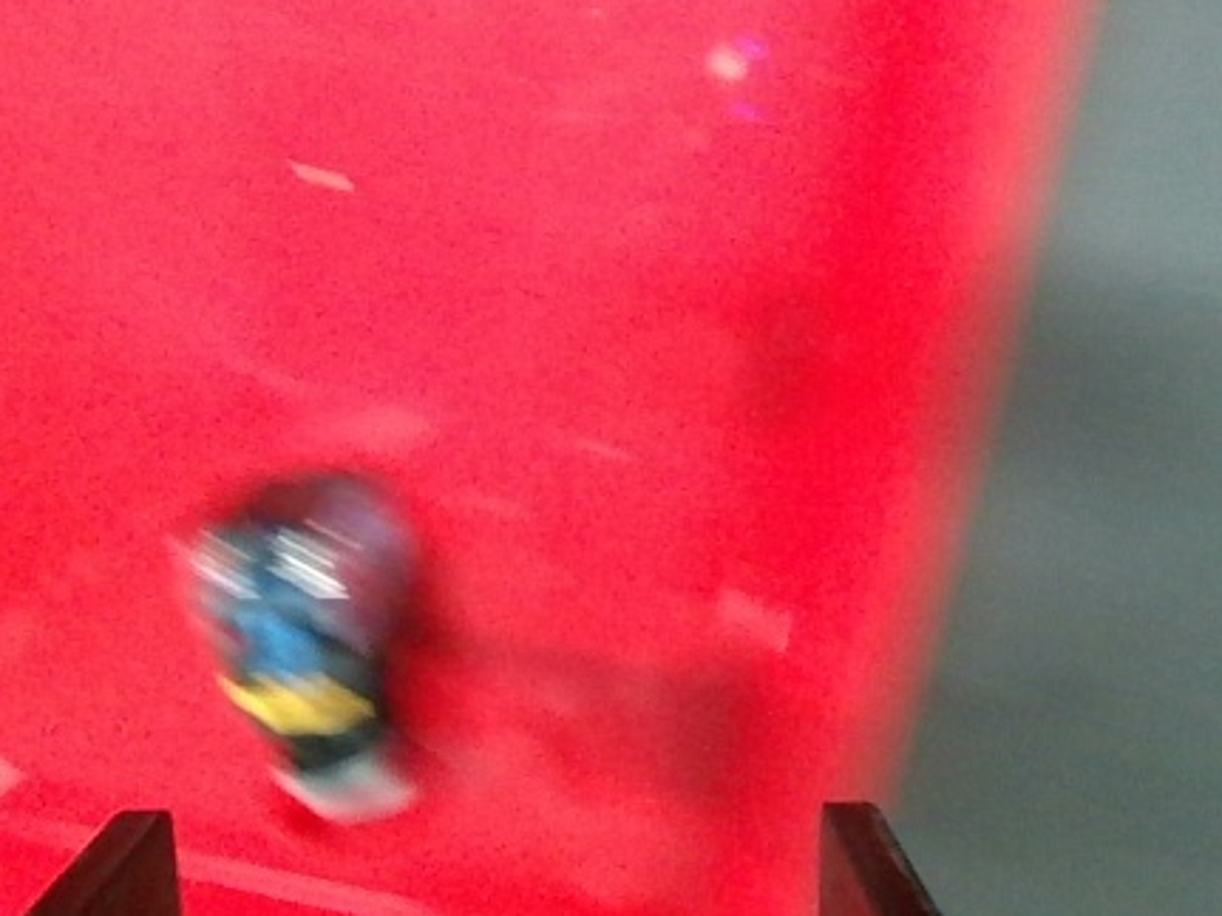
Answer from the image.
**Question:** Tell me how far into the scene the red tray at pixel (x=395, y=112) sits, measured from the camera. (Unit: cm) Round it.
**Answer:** From the viewpoint of this photo, the red tray at pixel (x=395, y=112) is 21 cm away.

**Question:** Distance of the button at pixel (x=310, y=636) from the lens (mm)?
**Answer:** The estimated depth of the button at pixel (x=310, y=636) from the camera is 227 mm.

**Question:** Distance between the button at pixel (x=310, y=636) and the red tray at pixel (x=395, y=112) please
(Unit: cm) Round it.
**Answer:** The distance from the button at pixel (x=310, y=636) to the red tray at pixel (x=395, y=112) is 11 cm.

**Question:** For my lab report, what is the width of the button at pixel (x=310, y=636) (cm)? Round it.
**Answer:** The button at pixel (x=310, y=636) is approximately 4 cm in width.

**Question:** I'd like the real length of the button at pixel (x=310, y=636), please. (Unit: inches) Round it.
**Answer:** In the real world, the longest dimension of the button at pixel (x=310, y=636) is about 3 in.

